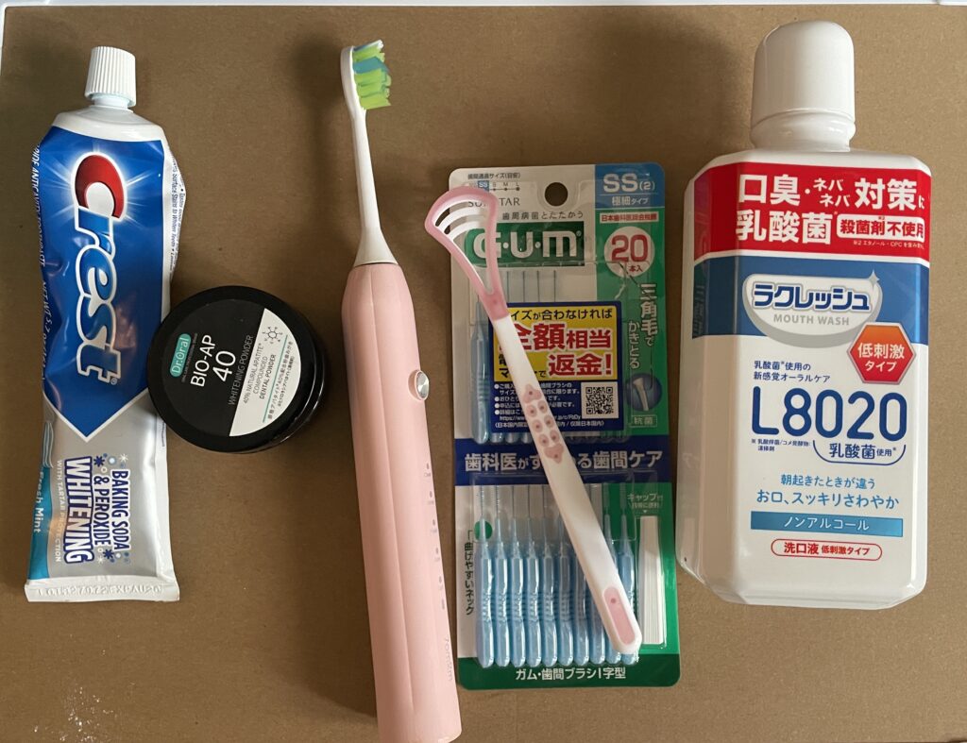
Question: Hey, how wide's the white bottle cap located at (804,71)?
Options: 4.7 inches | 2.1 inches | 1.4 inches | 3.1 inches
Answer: 1.4 inches

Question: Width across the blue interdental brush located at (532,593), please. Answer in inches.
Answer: 0.2 inches.

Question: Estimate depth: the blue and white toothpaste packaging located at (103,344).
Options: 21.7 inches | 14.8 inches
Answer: 14.8 inches

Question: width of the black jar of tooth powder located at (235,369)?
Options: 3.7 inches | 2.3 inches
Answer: 2.3 inches

